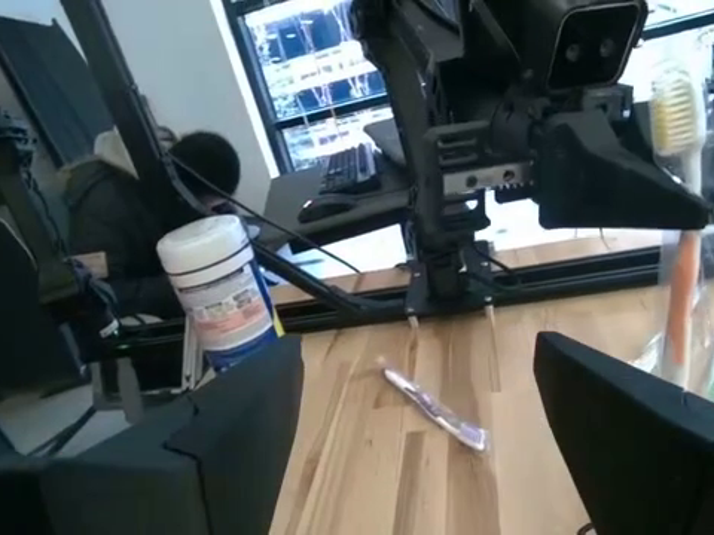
Q1. Tell me the distance from the viewpoint to pixel column 232, row 48. I need it in cm.
A1. 336.8

Q2. Tell me the distance from the viewpoint to pixel column 81, row 379. I need it in cm.
A2. 265.8

Q3. Tell me the distance from the viewpoint to pixel column 543, row 131. I need it in cm.
A3. 23.1

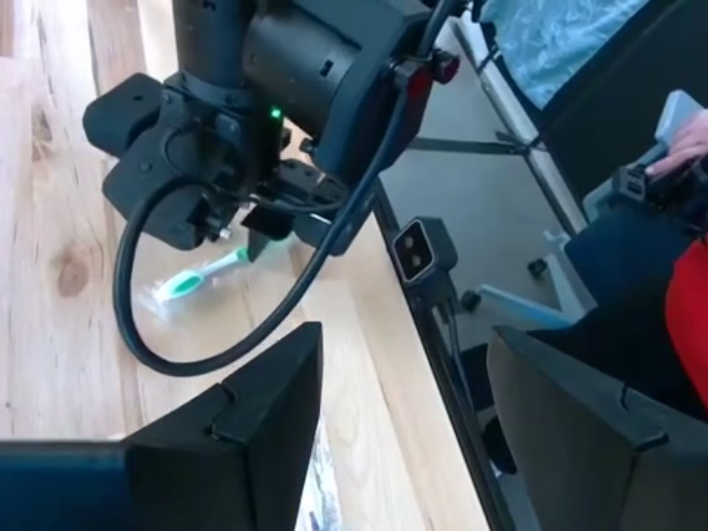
Q4. Tell me the distance from the viewpoint to pixel column 6, row 437. I need it in cm.
A4. 26.3

Q5. Tell me the distance from the viewpoint to pixel column 540, row 221. I need it in cm.
A5. 201.7

Q6. Tell me the distance from the viewpoint to pixel column 335, row 193. I need it in cm.
A6. 29.5

